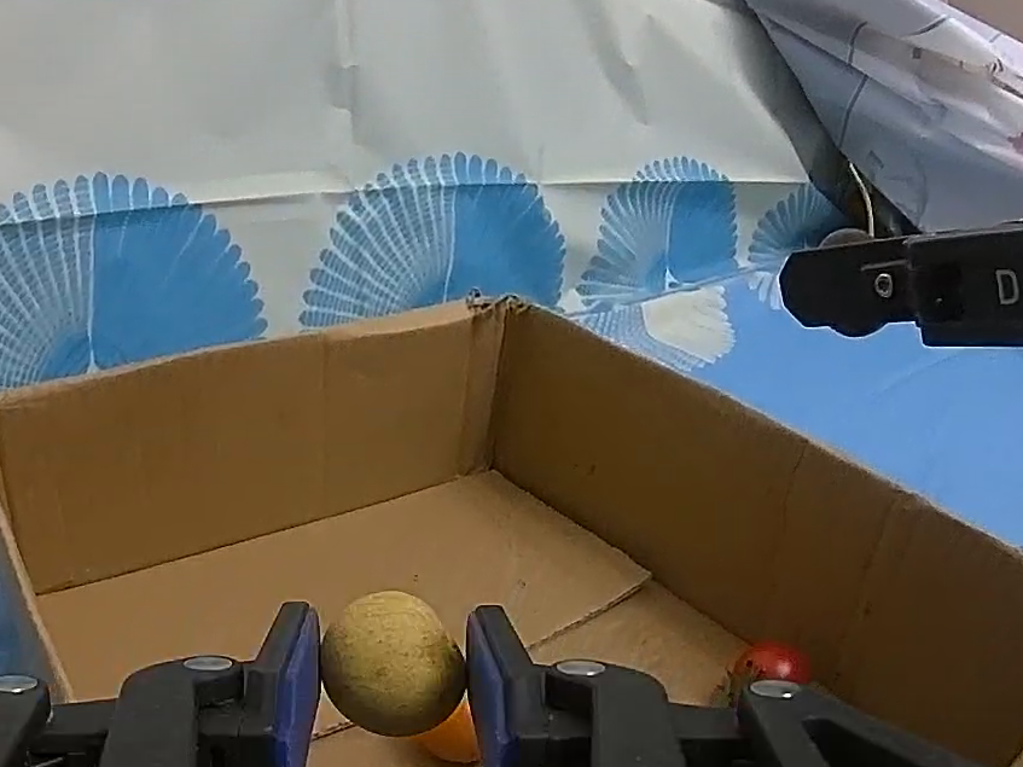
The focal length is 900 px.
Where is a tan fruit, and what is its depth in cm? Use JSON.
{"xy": [391, 658], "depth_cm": 13.8}
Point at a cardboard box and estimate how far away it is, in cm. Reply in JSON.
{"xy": [663, 449], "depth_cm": 40.2}
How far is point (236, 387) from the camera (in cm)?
40.4
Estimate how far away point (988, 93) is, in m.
0.794
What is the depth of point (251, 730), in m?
0.100
